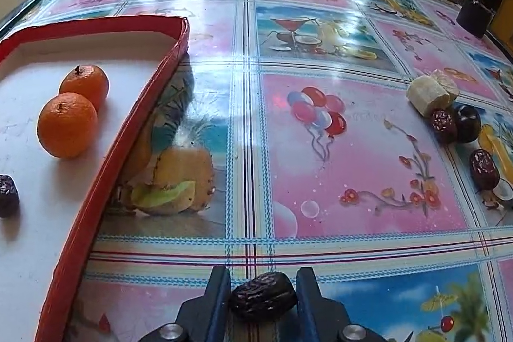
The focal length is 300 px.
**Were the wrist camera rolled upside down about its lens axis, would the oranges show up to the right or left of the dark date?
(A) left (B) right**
B

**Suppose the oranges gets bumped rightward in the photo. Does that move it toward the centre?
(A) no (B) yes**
B

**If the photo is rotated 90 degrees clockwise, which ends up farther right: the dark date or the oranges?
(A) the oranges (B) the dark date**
A

